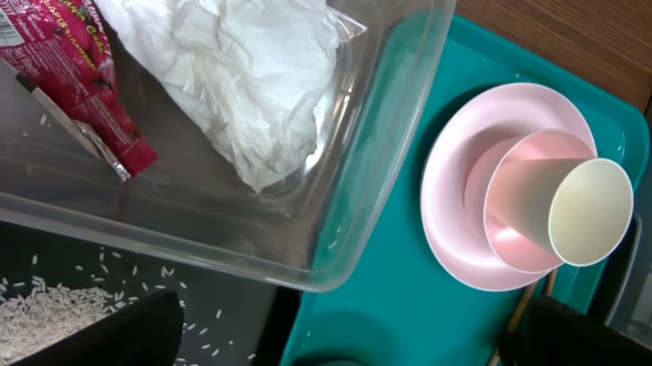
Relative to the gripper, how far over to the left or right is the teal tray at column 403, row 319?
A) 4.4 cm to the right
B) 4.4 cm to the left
A
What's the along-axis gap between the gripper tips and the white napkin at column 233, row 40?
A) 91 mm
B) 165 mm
B
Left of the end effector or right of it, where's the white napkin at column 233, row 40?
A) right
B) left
B
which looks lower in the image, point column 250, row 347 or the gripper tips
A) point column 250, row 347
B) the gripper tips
A
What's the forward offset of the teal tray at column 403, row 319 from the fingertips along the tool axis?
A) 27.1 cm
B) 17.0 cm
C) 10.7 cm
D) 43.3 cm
B
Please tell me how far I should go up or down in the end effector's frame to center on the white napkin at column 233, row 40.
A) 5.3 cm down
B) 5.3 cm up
B
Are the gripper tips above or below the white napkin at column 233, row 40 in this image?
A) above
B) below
B
